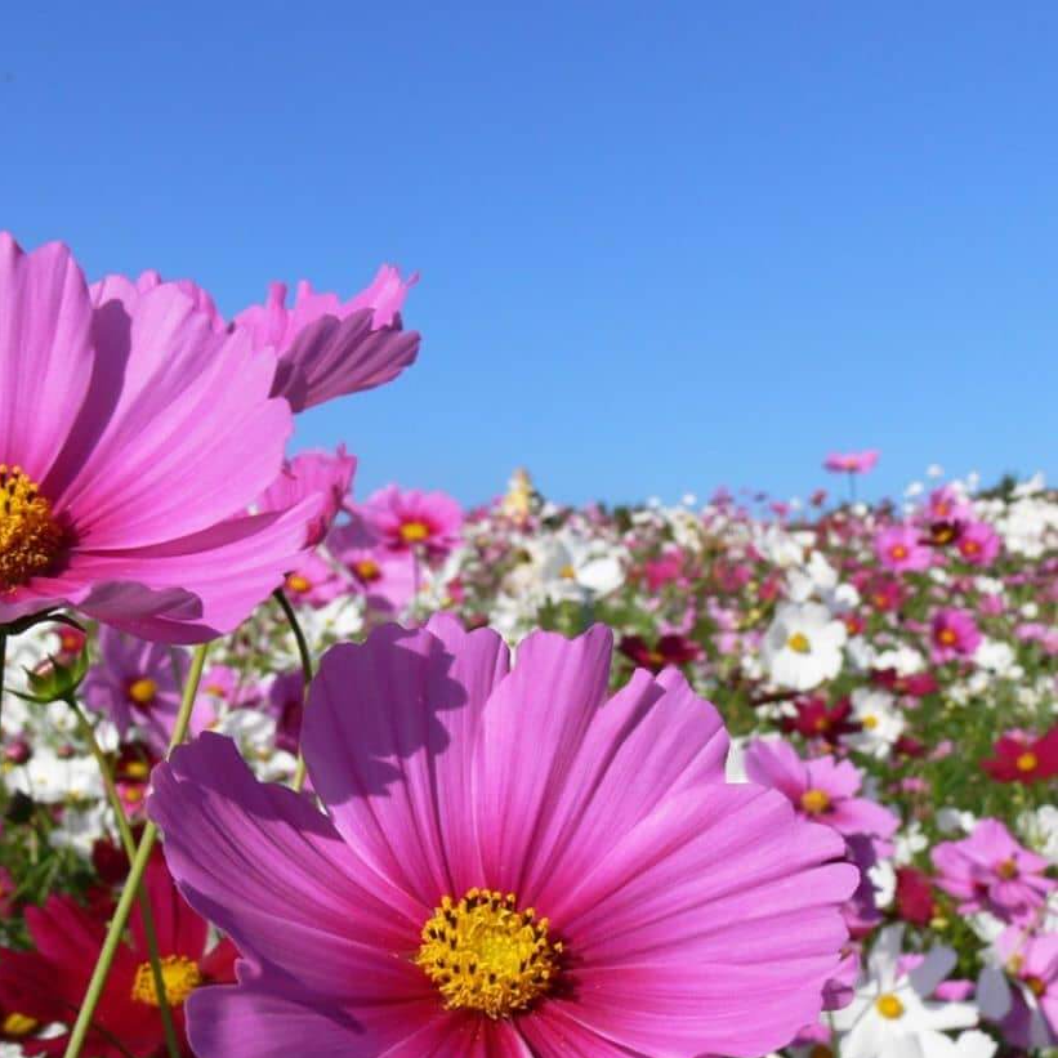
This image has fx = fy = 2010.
* **distance between the flower disc florets located at x=487, y=954 and the magenta cosmos flower located at x=507, y=928 (mm):** 4
* **dist pixel x=675, y=894 to pixel x=251, y=370 (mm):** 77
* **sensor-to-flower disc florets located at x=487, y=954 distance (mm):** 230
* **the magenta cosmos flower located at x=507, y=928 depth (from camera) (mm):** 232
